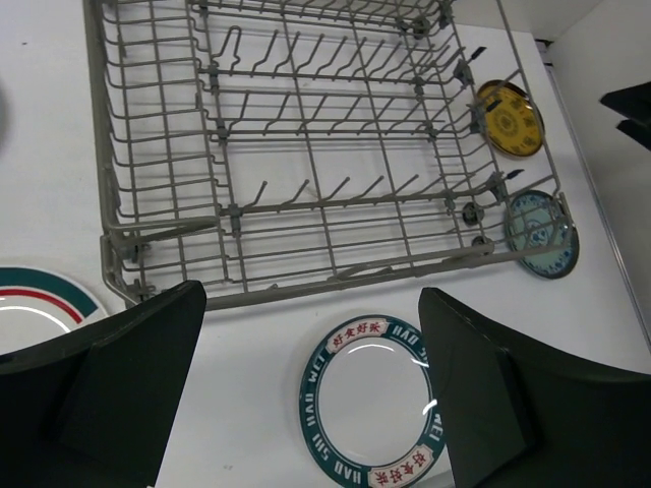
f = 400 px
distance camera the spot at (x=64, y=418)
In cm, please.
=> Approximately 7.2 cm.
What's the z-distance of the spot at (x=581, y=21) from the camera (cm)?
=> Approximately 79.4 cm.
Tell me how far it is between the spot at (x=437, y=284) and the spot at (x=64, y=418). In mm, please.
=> Approximately 535 mm.
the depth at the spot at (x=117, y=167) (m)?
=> Approximately 0.434 m.
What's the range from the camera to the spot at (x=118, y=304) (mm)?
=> Approximately 418 mm.
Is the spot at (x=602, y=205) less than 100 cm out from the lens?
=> Yes.
